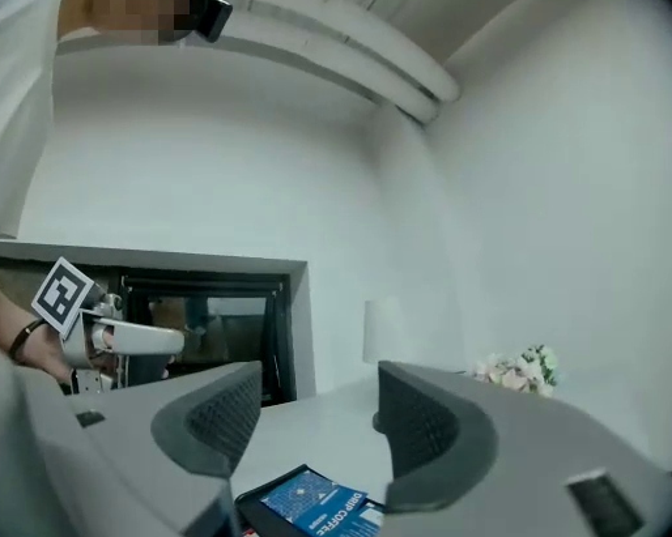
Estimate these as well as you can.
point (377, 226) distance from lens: 48.4 in.
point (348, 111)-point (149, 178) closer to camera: Point (149, 178).
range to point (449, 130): 40.6 in.
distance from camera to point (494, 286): 32.8 in.
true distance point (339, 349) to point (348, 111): 65.1 in.
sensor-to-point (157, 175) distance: 25.1 in.
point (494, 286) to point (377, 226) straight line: 29.2 in.
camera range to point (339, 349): 34.9 in.
